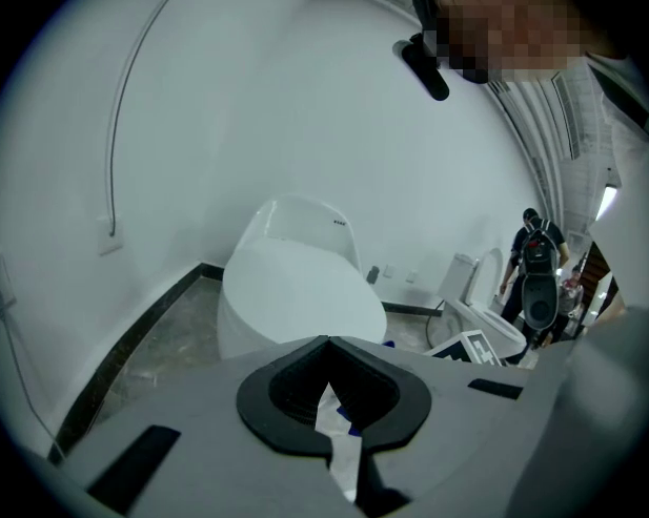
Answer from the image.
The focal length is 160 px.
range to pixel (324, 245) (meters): 0.629
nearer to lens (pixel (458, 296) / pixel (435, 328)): pixel (458, 296)
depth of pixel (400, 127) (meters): 0.811
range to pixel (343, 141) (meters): 0.801
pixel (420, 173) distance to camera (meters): 0.948
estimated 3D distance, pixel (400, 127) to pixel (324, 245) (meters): 0.970
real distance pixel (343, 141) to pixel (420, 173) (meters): 0.590
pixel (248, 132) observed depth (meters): 0.685
